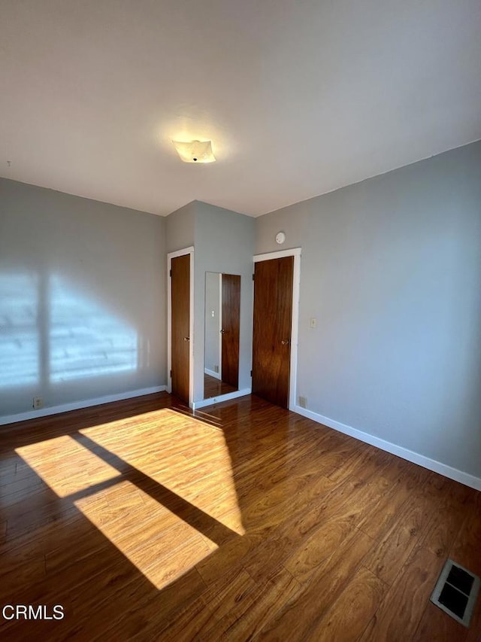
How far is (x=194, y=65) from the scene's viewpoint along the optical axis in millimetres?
1344

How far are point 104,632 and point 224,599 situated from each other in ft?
1.72

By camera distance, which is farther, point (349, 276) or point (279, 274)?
point (279, 274)

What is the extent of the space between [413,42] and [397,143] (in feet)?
2.77

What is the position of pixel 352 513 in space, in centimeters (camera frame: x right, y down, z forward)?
(77, 132, 176)

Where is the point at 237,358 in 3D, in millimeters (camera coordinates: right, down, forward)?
(-51, 565, 3850)

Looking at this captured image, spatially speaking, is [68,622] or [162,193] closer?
[68,622]

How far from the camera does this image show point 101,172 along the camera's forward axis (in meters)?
2.52

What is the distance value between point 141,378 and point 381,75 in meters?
3.92

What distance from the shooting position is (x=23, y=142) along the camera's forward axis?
203 centimetres

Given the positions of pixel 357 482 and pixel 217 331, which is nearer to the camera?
pixel 357 482

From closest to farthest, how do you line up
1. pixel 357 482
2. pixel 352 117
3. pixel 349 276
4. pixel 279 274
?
pixel 352 117 < pixel 357 482 < pixel 349 276 < pixel 279 274

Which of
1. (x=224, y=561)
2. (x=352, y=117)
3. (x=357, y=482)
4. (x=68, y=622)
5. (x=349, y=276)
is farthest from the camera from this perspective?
(x=349, y=276)

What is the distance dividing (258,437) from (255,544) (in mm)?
1184

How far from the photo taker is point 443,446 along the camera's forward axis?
2.14 meters

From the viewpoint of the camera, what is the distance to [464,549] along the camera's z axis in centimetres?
153

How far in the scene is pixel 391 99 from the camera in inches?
61.0

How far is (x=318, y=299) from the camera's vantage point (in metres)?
3.01

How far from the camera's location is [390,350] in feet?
7.96

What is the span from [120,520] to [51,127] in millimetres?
2748

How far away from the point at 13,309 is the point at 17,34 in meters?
2.44

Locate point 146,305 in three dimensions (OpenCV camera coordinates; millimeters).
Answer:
(-1382, -220, 3752)

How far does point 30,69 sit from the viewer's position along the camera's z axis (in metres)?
1.38
